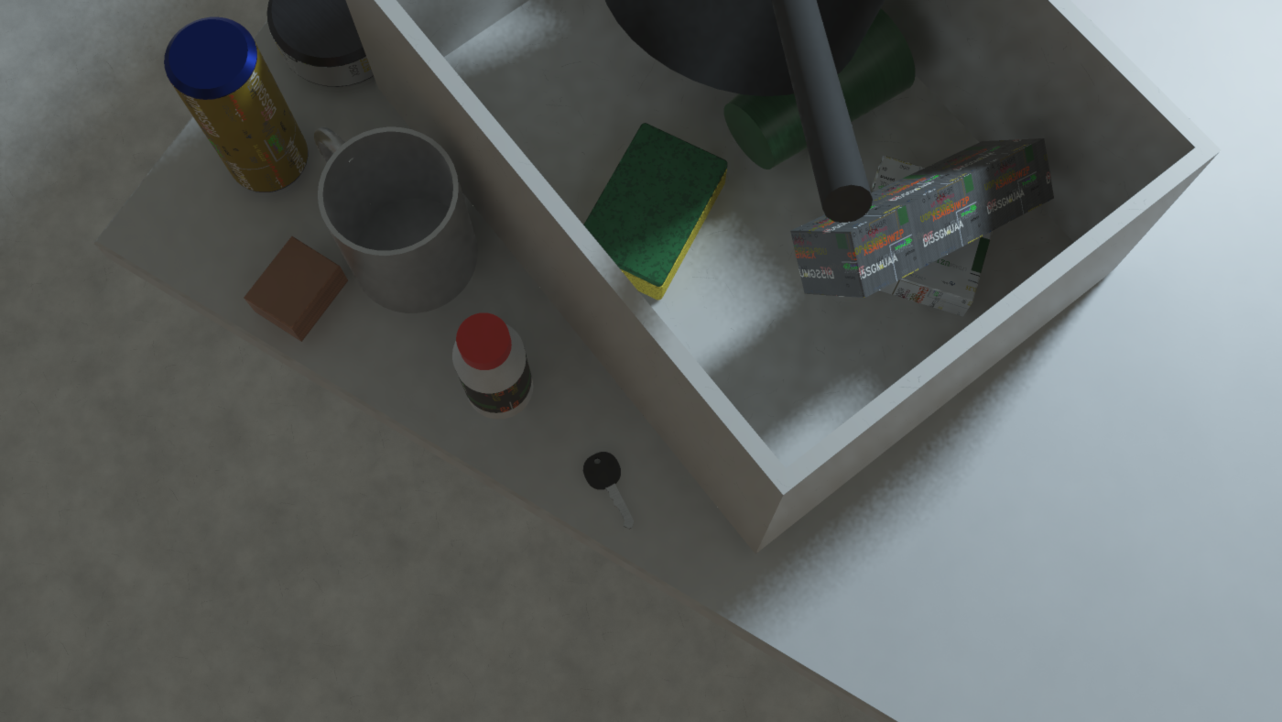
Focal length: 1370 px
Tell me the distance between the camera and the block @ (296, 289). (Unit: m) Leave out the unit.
0.85
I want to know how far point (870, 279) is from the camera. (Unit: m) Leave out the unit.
0.73
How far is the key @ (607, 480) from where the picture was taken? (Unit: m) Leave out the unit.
0.84
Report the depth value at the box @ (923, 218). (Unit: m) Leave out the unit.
0.76
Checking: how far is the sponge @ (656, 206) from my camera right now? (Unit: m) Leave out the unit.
0.86
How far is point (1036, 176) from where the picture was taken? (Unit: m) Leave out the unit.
0.81
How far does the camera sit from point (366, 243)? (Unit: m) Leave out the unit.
0.88
